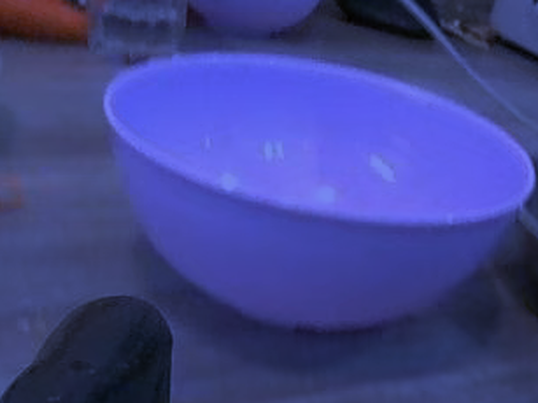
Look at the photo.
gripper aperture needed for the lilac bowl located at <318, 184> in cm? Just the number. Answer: 11.9
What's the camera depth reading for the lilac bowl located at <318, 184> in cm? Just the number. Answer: 29.8
